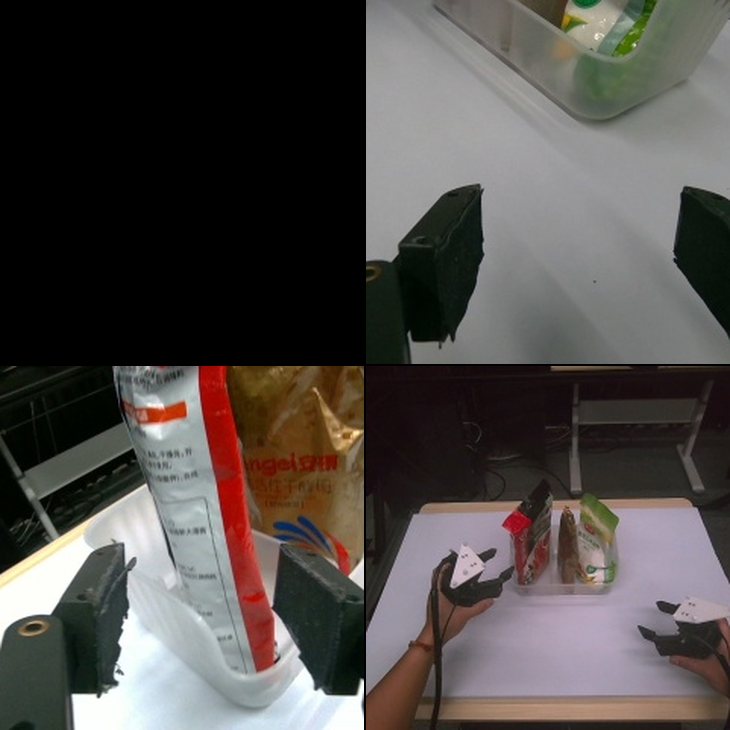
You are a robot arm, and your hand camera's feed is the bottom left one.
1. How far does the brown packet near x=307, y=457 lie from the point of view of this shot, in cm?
18.9 cm
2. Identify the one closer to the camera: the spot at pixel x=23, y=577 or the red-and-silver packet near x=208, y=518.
The red-and-silver packet near x=208, y=518
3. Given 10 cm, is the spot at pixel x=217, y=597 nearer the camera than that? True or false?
False
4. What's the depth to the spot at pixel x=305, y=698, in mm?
194 mm
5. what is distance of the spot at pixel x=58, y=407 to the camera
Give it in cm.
152.4 cm
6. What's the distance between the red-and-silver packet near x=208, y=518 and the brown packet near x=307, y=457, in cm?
10.2 cm
